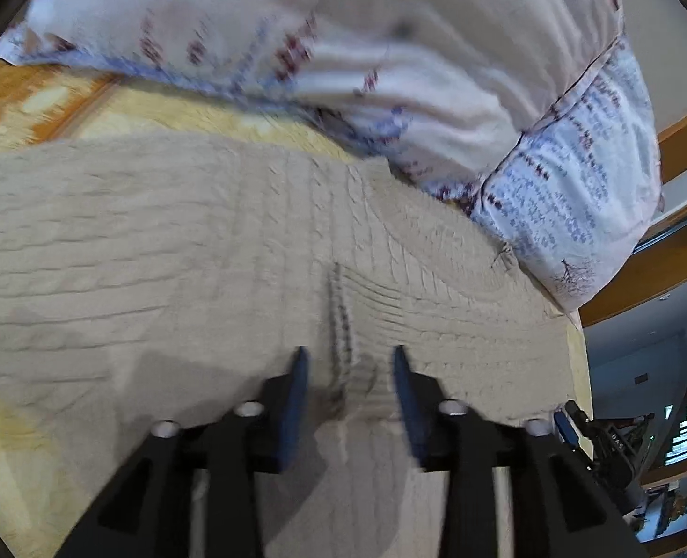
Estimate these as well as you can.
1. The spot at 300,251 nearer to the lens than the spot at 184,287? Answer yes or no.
no
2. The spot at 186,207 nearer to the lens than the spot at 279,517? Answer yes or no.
no
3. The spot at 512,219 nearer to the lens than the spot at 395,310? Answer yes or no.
no
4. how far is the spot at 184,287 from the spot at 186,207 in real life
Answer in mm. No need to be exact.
Measured in 3D, the distance from the spot at 186,207 to the spot at 184,287 is 42 mm.
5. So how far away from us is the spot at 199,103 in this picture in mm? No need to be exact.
The spot at 199,103 has a depth from the camera of 160 mm.
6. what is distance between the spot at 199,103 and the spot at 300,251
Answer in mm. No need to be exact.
The distance from the spot at 199,103 to the spot at 300,251 is 140 mm.
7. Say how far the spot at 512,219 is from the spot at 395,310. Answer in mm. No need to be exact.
The spot at 512,219 and the spot at 395,310 sit about 199 mm from each other.
